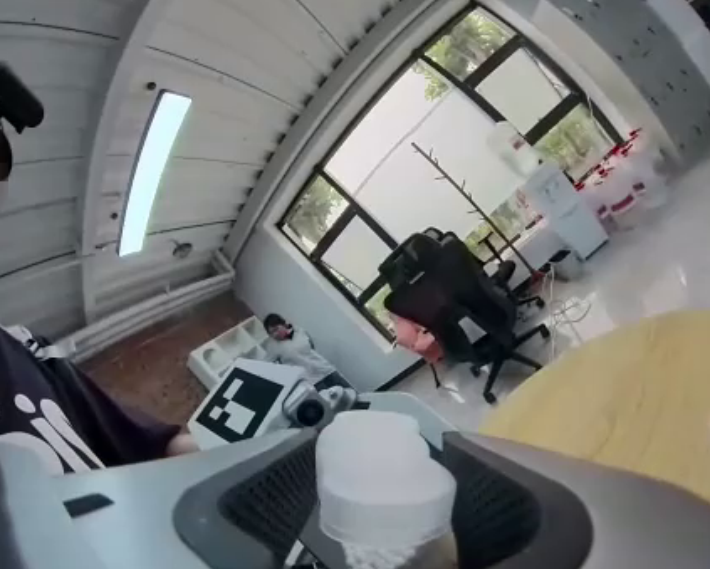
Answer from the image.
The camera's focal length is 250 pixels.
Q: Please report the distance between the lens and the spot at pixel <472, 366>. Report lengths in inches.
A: ~72.9in
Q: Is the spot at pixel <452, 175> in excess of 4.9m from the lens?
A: Nope
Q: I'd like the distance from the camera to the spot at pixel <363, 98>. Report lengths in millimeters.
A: ~2502mm
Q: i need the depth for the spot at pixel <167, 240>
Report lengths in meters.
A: ~2.436m
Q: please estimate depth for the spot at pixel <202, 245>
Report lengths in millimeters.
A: ~3051mm
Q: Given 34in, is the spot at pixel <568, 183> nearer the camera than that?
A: Nope
